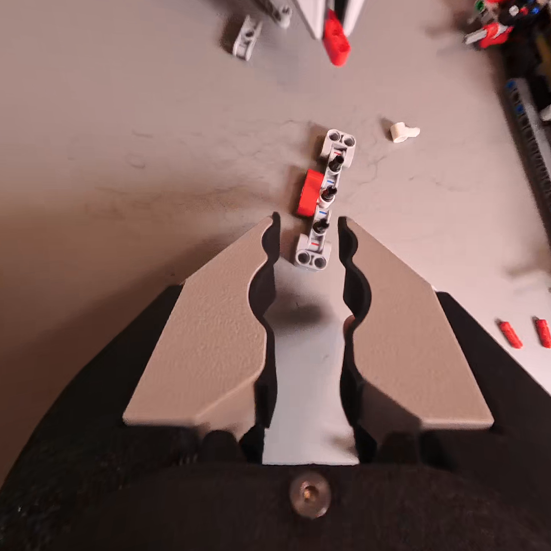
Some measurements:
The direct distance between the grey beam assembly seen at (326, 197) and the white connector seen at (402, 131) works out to 59 millimetres.
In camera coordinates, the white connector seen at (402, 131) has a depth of 173 millimetres.
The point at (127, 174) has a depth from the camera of 160 millimetres.
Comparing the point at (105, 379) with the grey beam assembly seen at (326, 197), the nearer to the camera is the point at (105, 379).
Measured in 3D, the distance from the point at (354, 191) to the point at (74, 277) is 133 millimetres.
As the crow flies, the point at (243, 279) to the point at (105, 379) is 40 millimetres.
